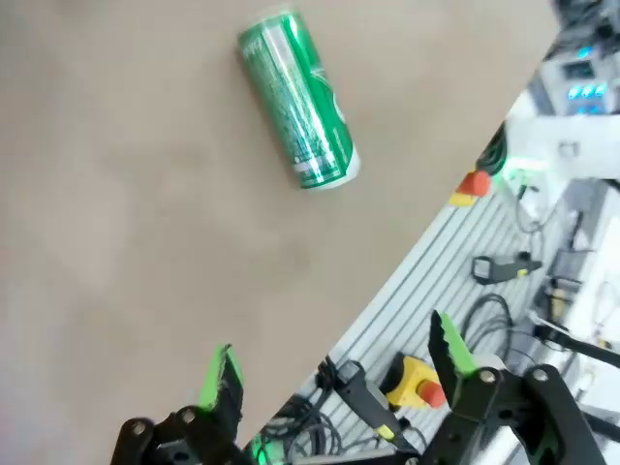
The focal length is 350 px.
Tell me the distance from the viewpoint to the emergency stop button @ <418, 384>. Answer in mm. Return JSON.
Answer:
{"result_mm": 518}
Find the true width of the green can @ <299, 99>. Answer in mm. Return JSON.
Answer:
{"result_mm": 51}
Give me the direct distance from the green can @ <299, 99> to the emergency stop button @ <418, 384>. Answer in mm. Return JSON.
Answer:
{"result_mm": 475}
